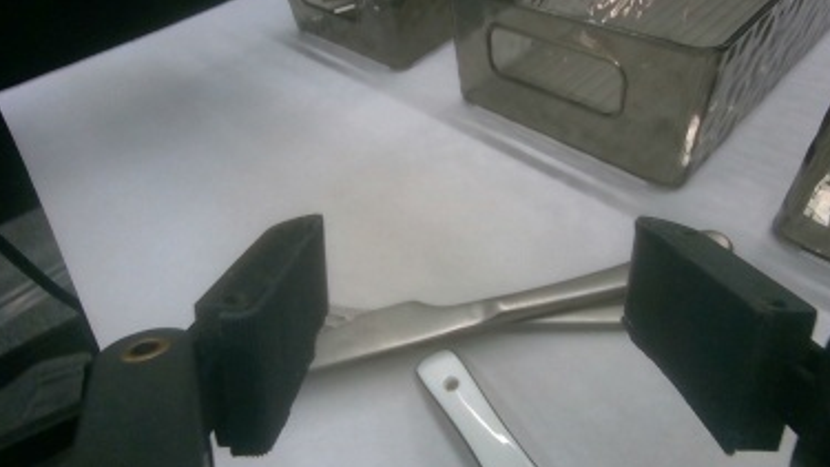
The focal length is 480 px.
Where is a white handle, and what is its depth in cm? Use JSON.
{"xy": [445, 375], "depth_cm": 18.0}
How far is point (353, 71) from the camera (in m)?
0.37
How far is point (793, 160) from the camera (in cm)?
24.2
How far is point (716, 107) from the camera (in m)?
0.21
